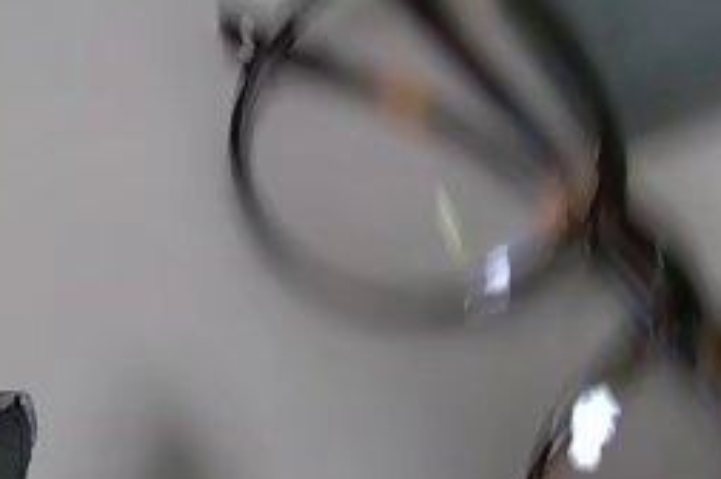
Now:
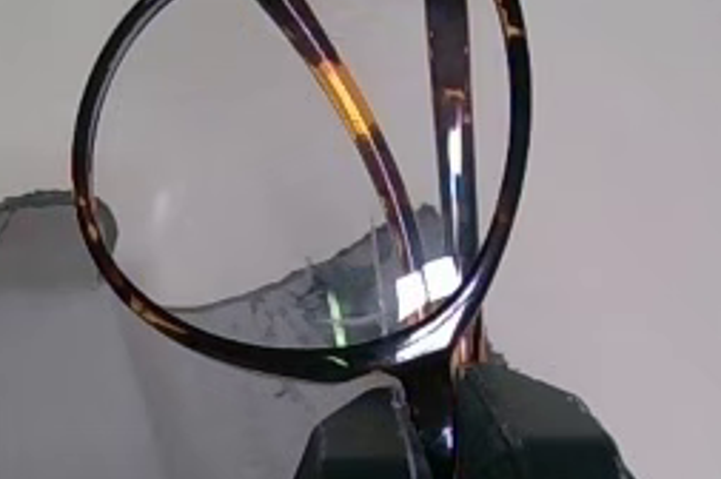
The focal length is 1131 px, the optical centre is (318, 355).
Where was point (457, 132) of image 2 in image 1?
moved
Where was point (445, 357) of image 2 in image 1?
on the gripper
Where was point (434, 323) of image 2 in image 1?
moved
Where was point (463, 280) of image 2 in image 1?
moved
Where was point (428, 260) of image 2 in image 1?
moved
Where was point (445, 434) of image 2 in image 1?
on the gripper
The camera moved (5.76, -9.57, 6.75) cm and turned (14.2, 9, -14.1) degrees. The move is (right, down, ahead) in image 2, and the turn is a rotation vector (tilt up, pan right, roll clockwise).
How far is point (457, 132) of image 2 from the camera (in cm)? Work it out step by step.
Same point in image 1: it moved, so can't triangulate
Depth ≈ 11.2 cm
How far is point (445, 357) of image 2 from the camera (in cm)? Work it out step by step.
Same point in image 1: it moves with the camera, so can't triangulate
Depth ≈ 10.1 cm
